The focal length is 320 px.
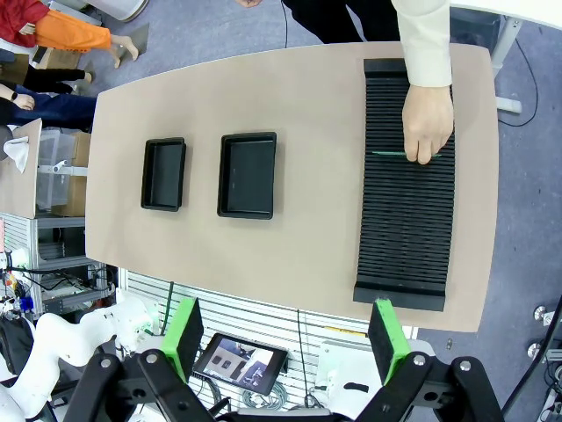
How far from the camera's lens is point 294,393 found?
0.84m

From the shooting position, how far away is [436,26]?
0.35 m

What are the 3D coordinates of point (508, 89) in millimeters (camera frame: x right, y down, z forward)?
(1139, -652, 1174)

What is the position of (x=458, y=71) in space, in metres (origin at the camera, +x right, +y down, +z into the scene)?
(0.368, -0.306, 0.525)

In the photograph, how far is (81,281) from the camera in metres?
2.06

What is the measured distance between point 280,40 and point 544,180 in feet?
5.23

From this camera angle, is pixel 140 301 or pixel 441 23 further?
pixel 140 301

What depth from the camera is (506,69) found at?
1167mm

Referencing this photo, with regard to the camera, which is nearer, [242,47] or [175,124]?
[175,124]

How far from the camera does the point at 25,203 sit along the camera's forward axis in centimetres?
145.0

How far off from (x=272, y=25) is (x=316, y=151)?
1.38 meters

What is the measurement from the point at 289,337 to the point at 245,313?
146 millimetres

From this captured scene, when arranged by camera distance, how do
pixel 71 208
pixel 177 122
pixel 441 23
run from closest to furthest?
1. pixel 441 23
2. pixel 177 122
3. pixel 71 208

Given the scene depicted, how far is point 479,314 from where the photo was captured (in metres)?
0.53

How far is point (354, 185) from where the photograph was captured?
62.6 cm

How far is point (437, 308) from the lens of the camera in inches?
20.53

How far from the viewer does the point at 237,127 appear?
72.5 cm

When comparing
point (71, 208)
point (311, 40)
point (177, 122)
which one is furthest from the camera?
point (71, 208)

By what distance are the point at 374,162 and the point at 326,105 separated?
0.17m

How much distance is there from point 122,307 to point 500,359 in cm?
175.8

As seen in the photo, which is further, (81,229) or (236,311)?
(81,229)

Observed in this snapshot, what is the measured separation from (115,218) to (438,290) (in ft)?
3.00

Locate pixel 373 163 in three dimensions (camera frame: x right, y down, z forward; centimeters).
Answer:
(18.2, -10.9, 58.9)
